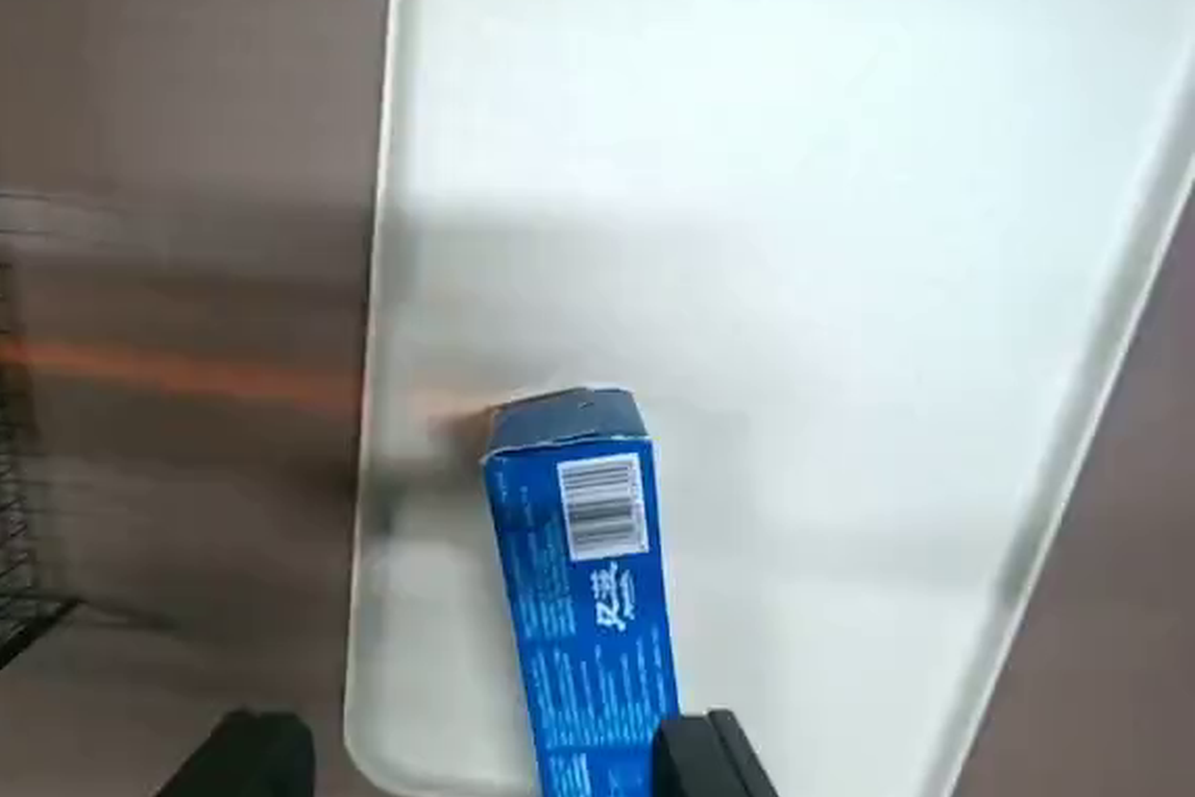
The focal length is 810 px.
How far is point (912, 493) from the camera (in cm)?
31.2
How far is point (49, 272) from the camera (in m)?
0.30
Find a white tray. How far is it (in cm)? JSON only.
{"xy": [849, 213], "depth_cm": 27.8}
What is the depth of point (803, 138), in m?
0.27
